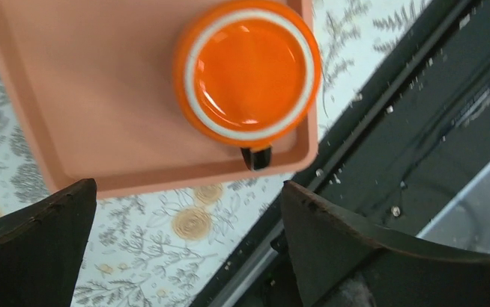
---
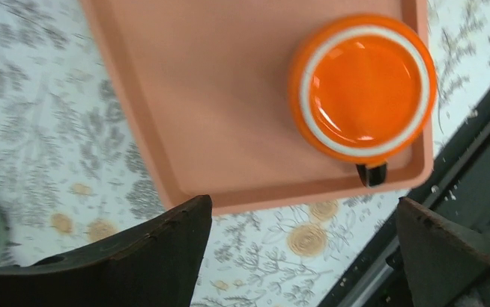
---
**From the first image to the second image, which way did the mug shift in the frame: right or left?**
right

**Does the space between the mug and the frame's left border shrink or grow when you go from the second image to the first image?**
shrink

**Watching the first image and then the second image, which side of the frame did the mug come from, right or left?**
left

